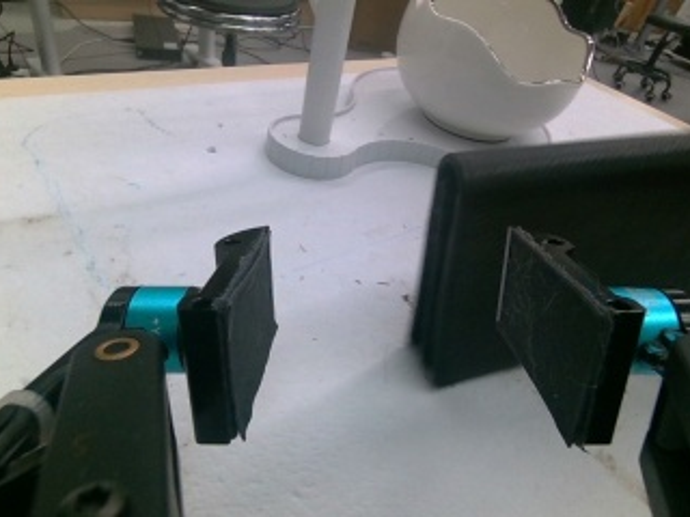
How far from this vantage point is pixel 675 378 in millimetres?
65

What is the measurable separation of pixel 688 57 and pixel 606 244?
4.017 m

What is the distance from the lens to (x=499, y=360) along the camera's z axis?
0.193m

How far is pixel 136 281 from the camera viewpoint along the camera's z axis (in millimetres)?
201

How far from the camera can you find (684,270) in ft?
0.657

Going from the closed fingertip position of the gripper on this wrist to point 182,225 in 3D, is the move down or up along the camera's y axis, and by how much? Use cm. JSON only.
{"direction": "up", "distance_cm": 2.4}

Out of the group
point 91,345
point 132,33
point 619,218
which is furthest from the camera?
point 132,33

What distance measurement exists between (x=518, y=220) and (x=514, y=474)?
0.091 meters

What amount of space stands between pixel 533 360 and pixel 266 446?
0.102 metres

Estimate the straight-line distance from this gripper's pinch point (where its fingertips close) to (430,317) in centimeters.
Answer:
7.0

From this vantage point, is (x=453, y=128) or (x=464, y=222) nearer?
(x=464, y=222)

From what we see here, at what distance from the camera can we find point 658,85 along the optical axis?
9.754 ft

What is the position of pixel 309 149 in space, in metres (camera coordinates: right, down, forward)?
(-0.022, -0.067, 0.287)

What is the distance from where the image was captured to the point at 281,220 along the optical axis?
252 mm

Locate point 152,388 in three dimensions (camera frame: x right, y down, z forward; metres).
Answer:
(-0.025, 0.017, 0.060)

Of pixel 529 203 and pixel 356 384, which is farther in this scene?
pixel 356 384

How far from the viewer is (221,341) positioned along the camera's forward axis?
0.074 m

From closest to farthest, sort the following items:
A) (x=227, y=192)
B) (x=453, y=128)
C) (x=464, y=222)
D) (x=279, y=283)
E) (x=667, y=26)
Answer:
(x=464, y=222) → (x=279, y=283) → (x=227, y=192) → (x=453, y=128) → (x=667, y=26)

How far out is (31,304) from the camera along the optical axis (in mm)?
181

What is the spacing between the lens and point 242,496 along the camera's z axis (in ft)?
0.471

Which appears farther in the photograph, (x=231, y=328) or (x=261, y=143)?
(x=261, y=143)

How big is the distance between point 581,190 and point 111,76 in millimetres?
328

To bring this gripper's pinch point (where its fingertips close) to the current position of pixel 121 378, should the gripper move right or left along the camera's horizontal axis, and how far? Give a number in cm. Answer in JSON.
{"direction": "left", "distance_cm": 4.0}

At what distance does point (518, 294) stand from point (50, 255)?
195mm

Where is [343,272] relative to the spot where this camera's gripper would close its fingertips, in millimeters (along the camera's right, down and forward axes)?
(-11, -1, 117)

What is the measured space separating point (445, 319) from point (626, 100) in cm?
55.2

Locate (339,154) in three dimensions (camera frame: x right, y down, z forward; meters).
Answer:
(-0.003, -0.065, 0.292)
